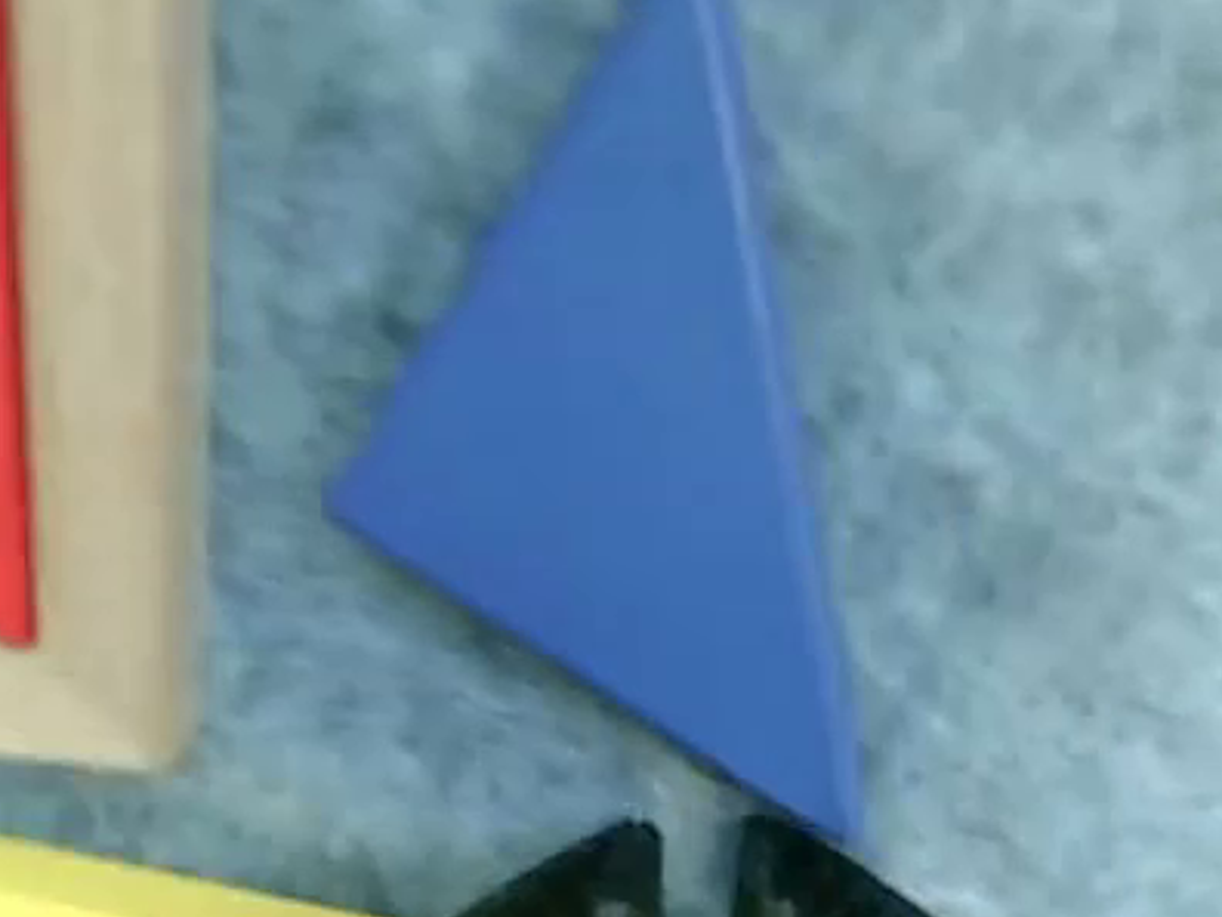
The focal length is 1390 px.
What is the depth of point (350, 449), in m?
0.10
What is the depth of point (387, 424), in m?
0.10
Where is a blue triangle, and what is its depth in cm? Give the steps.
Pixel: (581, 464)
Edges: (369, 449), (789, 378)
Span in pixels = √((789 - 369)² + (449 - 378)²) = 426 px
True span ≈ 2.9 cm
Depth = focal length × true span / span in pixels = 1390 × 2.9 / 426 = 9.5 cm
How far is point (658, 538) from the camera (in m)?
0.10
